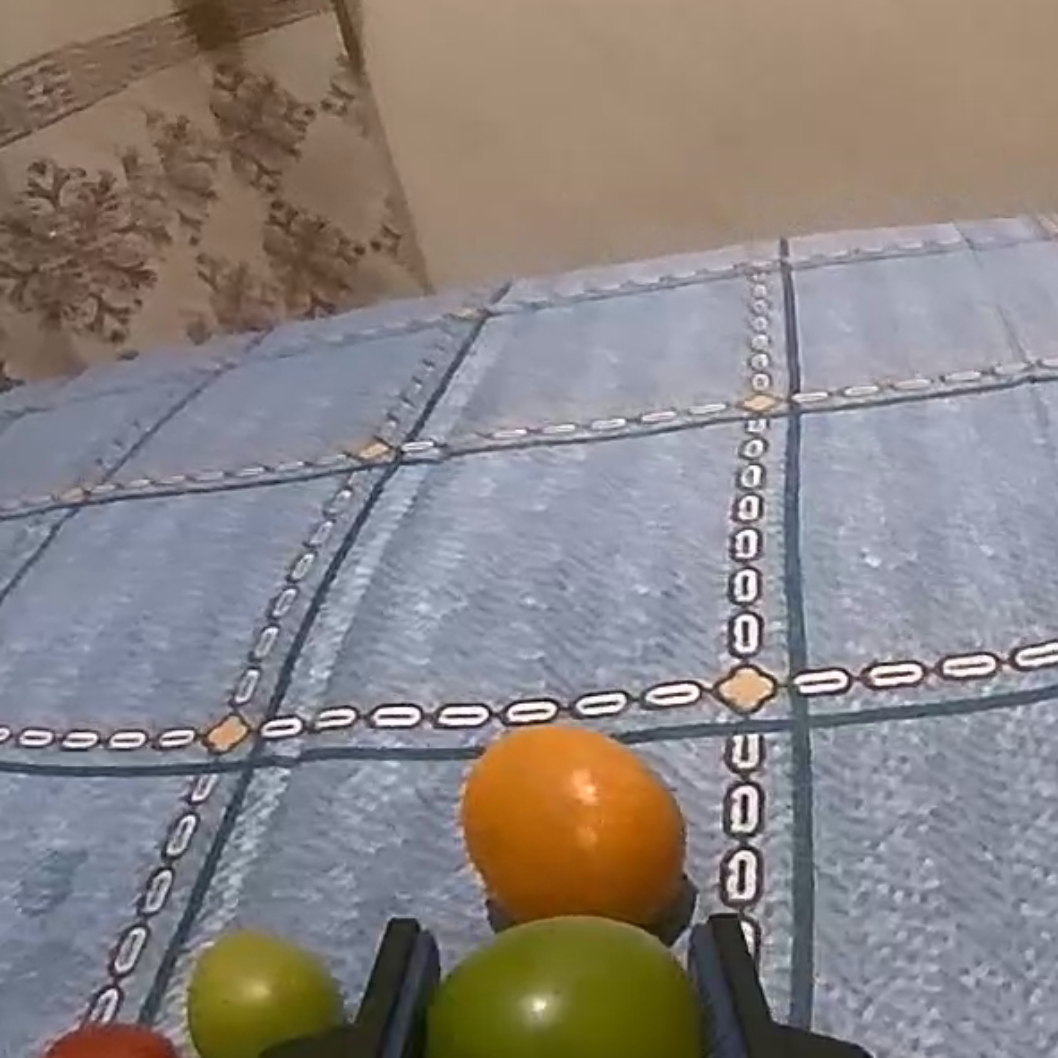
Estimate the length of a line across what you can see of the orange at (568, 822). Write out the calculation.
Real size ~ 3.9 cm
Endpoints: (460, 821), (682, 824)
Apparent size = sqrt((682 - 460)**2 + (824 - 821)**2) = 222 px
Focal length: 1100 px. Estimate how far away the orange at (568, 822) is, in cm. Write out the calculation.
Depth = focal length * real size / apparent size = 1100 * 3.9 / 222 = 19.3 cm
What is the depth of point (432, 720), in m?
0.25
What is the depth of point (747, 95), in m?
0.94
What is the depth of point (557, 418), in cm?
35.2
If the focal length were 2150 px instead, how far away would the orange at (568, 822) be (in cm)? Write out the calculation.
Depth = focal length * real size / apparent size = 2150 * 3.9 / 222 = 37.8 cm
